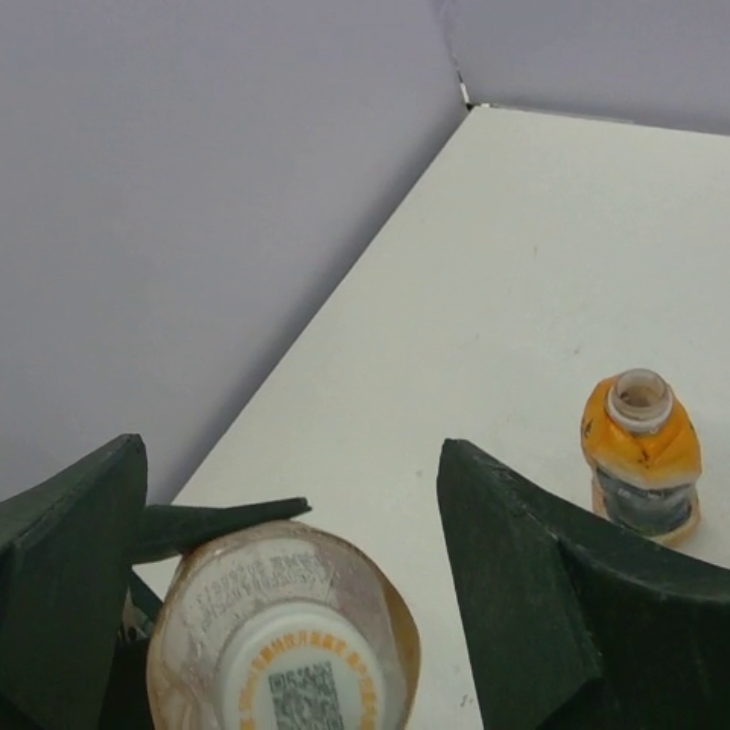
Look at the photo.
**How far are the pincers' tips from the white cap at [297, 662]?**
1.9in

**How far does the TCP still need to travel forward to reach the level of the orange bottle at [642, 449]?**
4.3in

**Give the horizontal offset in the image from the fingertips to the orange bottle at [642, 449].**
Right 7.3in

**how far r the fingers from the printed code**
2.1in

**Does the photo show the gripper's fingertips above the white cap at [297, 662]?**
Yes

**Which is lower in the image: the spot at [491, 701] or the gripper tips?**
The spot at [491, 701]

